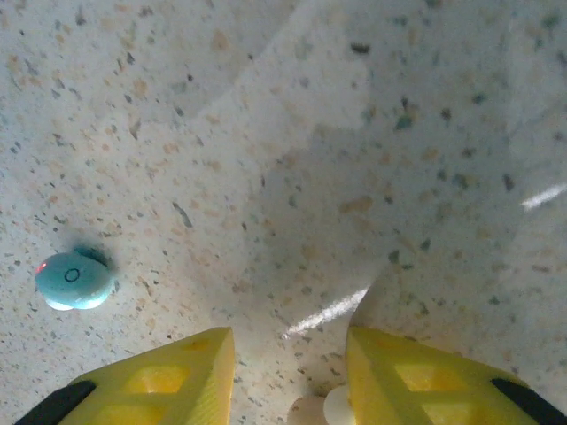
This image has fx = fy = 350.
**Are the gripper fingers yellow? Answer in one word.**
Yes

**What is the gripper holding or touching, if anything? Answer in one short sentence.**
It isn't clearly gripping anything, but a small white rounded object appears to be against the inner edge of the right finger.

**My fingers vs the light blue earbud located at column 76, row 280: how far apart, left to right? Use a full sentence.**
To line the gripper up with the light blue earbud located at column 76, row 280, it needs to move 0.061 meters to the left.

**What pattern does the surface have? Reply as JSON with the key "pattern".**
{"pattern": "speckled"}

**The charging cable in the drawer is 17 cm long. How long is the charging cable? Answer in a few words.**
17 cm

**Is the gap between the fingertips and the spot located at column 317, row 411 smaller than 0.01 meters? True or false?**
False

